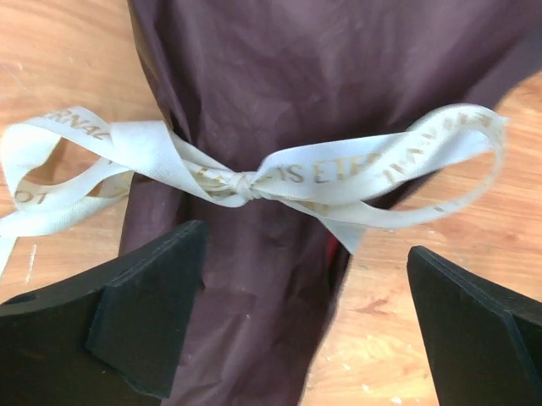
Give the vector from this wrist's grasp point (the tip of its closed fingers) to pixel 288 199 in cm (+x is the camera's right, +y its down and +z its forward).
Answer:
(-0.5, -2.2, 1.2)

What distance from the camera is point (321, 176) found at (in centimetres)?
15.6

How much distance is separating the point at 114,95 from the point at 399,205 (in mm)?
182

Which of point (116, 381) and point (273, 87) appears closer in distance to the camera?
point (116, 381)

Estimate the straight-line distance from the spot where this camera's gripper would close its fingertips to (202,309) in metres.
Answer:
0.096

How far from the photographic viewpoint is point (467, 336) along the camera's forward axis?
89 mm

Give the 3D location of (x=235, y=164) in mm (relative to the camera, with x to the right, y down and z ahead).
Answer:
(-21, -23, 219)

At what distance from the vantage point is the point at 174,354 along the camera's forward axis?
12.4 cm

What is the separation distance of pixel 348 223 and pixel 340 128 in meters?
0.076

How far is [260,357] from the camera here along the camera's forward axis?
0.223m

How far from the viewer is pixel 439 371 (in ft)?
0.355

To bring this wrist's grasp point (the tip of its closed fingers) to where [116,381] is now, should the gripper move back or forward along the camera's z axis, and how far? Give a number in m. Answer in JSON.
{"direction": "back", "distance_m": 0.060}

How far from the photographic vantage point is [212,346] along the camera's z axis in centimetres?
21.6

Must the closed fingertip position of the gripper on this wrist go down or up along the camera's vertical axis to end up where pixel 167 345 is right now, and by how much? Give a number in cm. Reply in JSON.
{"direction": "down", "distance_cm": 2.5}

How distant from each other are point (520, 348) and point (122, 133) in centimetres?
17.2

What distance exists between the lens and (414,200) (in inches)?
9.21

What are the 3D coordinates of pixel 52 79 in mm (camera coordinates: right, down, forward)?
(-117, -67, 207)

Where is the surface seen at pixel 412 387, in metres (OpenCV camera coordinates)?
(0.098, 0.129, 0.243)

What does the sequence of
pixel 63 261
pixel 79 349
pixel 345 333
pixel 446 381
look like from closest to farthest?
pixel 79 349 → pixel 446 381 → pixel 63 261 → pixel 345 333

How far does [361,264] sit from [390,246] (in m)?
0.023

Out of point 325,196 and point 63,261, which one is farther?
point 63,261

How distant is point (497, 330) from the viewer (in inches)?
2.95

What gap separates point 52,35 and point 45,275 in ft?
0.430

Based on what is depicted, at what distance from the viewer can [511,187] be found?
24.0cm

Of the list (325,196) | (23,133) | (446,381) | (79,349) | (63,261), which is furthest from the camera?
(63,261)

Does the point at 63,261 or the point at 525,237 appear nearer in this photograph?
the point at 63,261

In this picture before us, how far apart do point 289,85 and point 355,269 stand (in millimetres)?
122
